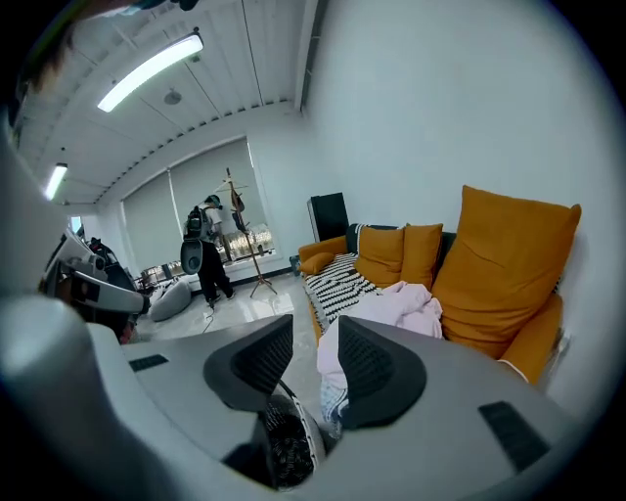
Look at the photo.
| the person at (205, 257) camera distance | 178 cm |
| proximity winner the spot at pixel (433, 187) vs the spot at pixel (252, 318) | the spot at pixel (433, 187) |
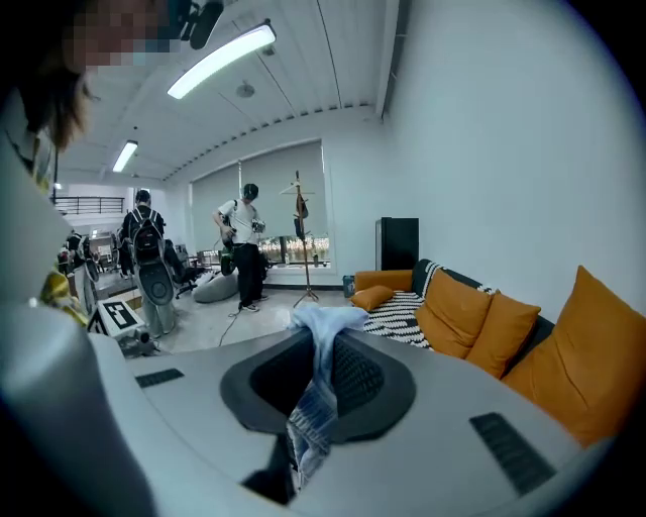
| the spot at pixel (302, 238) camera distance | 181 cm |
| proximity winner the spot at pixel (438, 334) vs the spot at pixel (373, 133) | the spot at pixel (438, 334) |
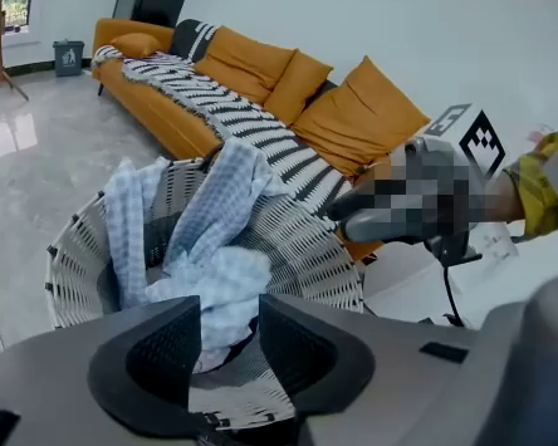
| the cloth at (211, 220) camera distance | 34 cm |
| proximity winner the spot at pixel (101, 261) vs the spot at pixel (126, 39) | the spot at pixel (101, 261) |
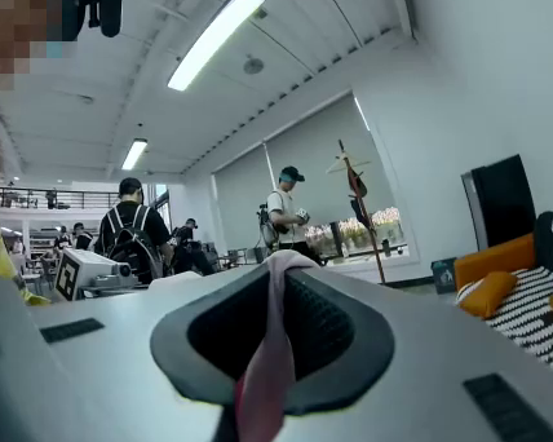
| the spot at pixel (238, 101) camera distance | 242 cm |
| proximity winner the spot at pixel (198, 217) vs the spot at pixel (322, 212) | the spot at pixel (322, 212) |
